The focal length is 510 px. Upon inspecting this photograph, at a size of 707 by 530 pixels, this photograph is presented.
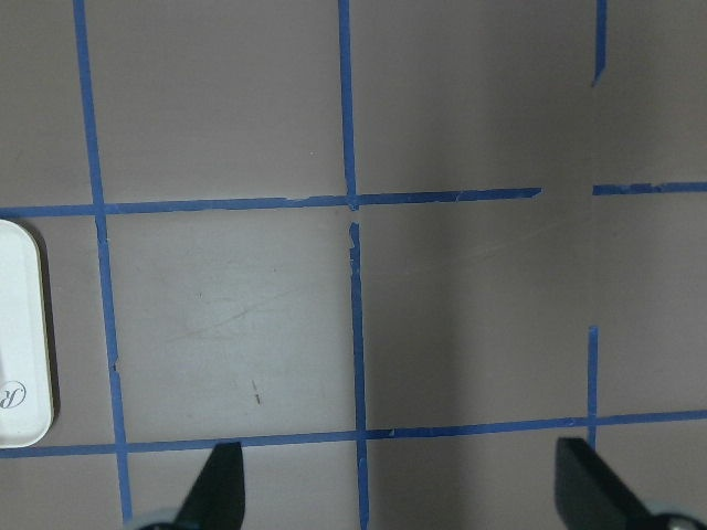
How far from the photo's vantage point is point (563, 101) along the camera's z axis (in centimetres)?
49.3

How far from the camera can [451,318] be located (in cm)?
51.5

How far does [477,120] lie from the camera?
49.1 centimetres

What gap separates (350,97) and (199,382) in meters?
0.316

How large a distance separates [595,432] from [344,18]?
488mm

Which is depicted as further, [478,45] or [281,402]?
[281,402]

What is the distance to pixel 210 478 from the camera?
0.124 m

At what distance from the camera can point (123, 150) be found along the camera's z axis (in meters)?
0.480

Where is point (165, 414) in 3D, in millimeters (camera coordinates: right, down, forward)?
(-194, 152, 514)

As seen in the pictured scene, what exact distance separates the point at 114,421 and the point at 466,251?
0.392 m

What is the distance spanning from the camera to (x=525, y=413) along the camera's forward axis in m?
0.531

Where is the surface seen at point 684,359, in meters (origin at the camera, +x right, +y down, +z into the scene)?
(0.340, 0.099, 0.531)

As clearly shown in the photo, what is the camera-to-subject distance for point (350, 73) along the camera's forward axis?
0.481m

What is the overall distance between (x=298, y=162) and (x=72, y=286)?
0.819 feet

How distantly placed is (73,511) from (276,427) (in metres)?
0.227

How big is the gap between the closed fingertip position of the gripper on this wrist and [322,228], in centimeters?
35.3

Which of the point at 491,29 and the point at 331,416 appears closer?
the point at 491,29

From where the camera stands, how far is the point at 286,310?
1.661 ft

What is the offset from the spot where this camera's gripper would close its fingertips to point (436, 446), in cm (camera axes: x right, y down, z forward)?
(7.0, 13.1, 37.1)

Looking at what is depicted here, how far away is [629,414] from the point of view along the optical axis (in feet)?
1.758

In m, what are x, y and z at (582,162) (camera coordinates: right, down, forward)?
(0.220, -0.099, 0.501)

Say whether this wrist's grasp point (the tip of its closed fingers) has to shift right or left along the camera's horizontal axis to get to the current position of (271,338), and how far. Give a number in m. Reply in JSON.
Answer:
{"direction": "left", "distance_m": 0.099}

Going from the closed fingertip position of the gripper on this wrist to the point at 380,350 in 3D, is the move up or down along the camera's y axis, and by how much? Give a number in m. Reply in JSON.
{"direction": "down", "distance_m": 0.029}

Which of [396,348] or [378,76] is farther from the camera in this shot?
[396,348]

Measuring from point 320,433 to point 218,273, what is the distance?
0.193m
